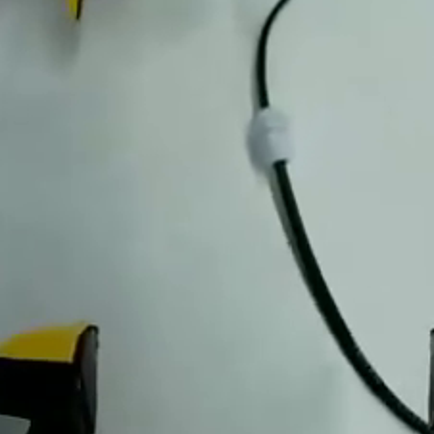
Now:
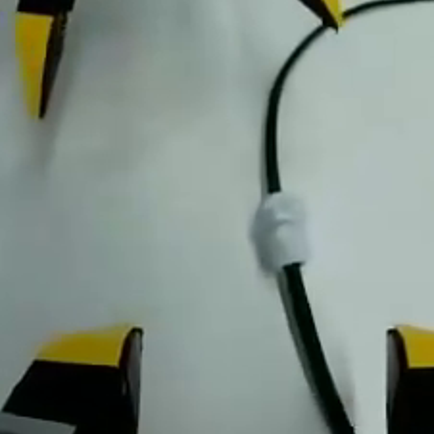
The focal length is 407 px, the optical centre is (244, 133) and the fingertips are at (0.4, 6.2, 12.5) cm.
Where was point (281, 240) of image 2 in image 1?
[270, 142]
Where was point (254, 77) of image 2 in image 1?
[245, 18]
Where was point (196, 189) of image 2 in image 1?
[199, 106]
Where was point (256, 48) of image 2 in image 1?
out of view
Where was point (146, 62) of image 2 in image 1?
[150, 4]
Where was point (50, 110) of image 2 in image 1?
[80, 22]
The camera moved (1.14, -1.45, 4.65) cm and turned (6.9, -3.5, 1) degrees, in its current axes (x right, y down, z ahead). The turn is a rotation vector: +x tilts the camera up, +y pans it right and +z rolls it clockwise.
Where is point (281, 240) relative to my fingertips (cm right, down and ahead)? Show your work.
In image 1: (270, 142)
Lens distortion: small
Without the rotation = (270, 142) rotated by (-6.9, 3.5, -1) degrees = (296, 191)
Parallax in y = 191 - 240 = -49 px
Pixels from centre = 191 - 133 = 58 px
Depth = (focal length · move down - pixels from centre · move ahead) / parallax = (407 · (-1.45) - 58 · 4.65) / (-49) = (-590.15 - 269.7) / (-49) = -859.85 / (-49) = 17.5 cm
Right of the camera = (x - centre x) · depth / focal length = (281 - 244) · 17.5 / 407 = 1.6 cm
Down from the camera = (y - centre y) · depth / focal length = (240 - 133) · 17.5 / 407 = 4.6 cm
From the fingertips = (right, down, depth) - fingertips = (1.6, 4.6, 17.5) - (0.4, 6.2, 12.5) = (1.2, -1.6, 5.0) cm
Between the fingers? no
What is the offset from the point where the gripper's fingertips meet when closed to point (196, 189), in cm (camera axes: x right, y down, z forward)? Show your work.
In image 1: (199, 106)
Lens distortion: small
Without the rotation = (199, 106) rotated by (-6.9, 3.5, -1) degrees = (224, 156)
Parallax in y = 156 - 189 = -33 px
Pixels from centre = 156 - 133 = 23 px
Depth = (focal length · move down - pixels from centre · move ahead) / parallax = (407 · (-1.45) - 23 · 4.65) / (-33) = (-590.15 - 106.95) / (-33) = -697.1 / (-33) = 21.1 cm
Right of the camera = (x - centre x) · depth / focal length = (196 - 244) · 21.1 / 407 = -2.5 cm
Down from the camera = (y - centre y) · depth / focal length = (189 - 133) · 21.1 / 407 = 2.9 cm
From the fingertips = (right, down, depth) - fingertips = (-2.5, 2.9, 21.1) - (0.4, 6.2, 12.5) = (-2.9, -3.3, 8.6) cm
Between the fingers? no
